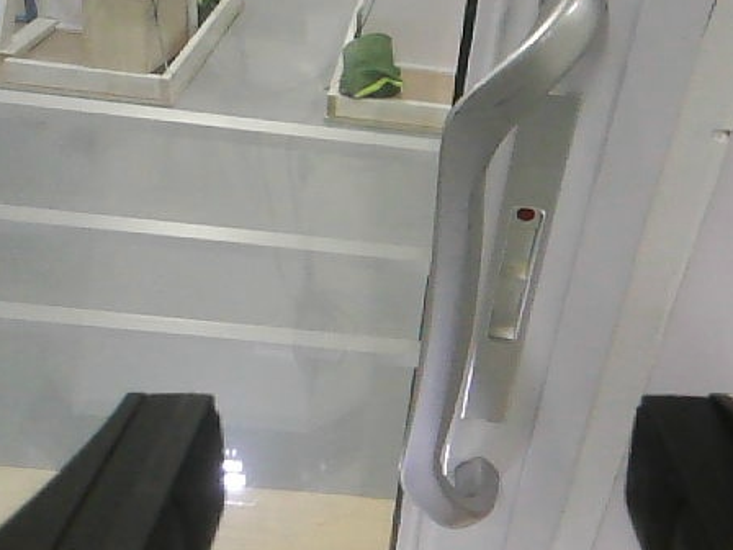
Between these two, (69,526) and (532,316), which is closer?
(69,526)

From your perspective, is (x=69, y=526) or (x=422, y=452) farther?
(x=422, y=452)

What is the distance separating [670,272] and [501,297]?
9.1cm

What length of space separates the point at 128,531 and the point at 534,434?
16.31 inches

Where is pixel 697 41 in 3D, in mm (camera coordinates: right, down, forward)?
(148, -104, 349)

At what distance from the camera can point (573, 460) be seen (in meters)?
0.49

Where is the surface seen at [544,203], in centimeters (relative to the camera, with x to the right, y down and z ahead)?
(8.8, -3.6, 39.8)

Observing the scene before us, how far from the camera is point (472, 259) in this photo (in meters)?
0.37

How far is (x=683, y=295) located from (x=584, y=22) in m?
0.18

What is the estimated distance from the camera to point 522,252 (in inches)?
16.25

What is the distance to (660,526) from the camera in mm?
102

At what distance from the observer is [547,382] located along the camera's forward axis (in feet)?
1.51

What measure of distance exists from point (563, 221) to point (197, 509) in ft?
1.08

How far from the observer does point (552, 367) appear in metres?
0.46

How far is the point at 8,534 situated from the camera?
0.288 ft

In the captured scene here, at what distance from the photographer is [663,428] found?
0.335 ft

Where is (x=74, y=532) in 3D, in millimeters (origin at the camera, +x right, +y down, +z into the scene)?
(-30, 27, 89)

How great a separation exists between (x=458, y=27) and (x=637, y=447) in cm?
31.4

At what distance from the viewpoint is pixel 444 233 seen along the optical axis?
362mm

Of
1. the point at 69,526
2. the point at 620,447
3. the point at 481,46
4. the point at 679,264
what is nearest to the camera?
the point at 69,526

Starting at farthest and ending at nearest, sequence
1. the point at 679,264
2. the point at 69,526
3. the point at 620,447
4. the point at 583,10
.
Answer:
the point at 620,447
the point at 679,264
the point at 583,10
the point at 69,526

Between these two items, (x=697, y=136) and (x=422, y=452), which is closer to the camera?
(x=697, y=136)

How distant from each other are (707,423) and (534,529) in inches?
17.50
